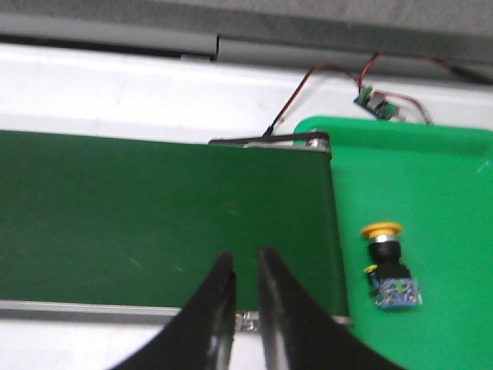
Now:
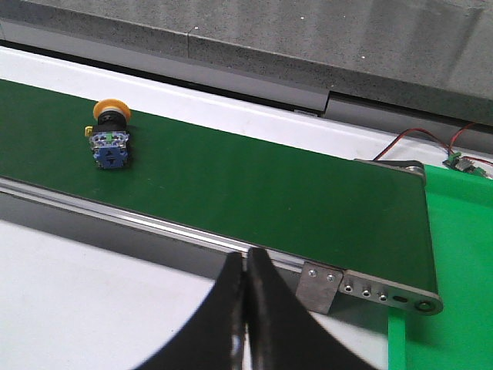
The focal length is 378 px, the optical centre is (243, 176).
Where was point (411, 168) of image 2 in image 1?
[315, 142]
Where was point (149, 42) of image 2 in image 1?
out of view
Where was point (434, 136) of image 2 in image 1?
[344, 69]
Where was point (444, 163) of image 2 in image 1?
[355, 101]
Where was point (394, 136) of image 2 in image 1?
[302, 74]
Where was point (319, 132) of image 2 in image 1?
[213, 86]
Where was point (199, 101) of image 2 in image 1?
[54, 64]
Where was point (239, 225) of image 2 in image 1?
[112, 285]
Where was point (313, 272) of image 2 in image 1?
hidden
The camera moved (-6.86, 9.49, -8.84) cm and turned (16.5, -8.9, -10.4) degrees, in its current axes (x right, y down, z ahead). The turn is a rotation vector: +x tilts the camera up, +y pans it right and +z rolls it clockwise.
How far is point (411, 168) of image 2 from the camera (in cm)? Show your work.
Same point in image 1: (315, 142)
Lens distortion: small
Corrected for the turn = (315, 142) rotated by (-16.5, 8.9, 10.4) degrees = (376, 273)
Parallax in y = 273 - 168 = 105 px
Pixels from centre = 273 - 176 = 97 px
Depth = (focal length * move down - pixels from centre * move ahead) / parallax = (378 * 9.49 - 97 * (-8.84)) / 105 = (3587.22 - (-857.48)) / 105 = 4444.7 / 105 = 42.3 cm
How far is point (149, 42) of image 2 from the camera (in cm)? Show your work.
Same point in image 1: out of view, so can't triangulate
Estimated depth ≈ 59.1 cm
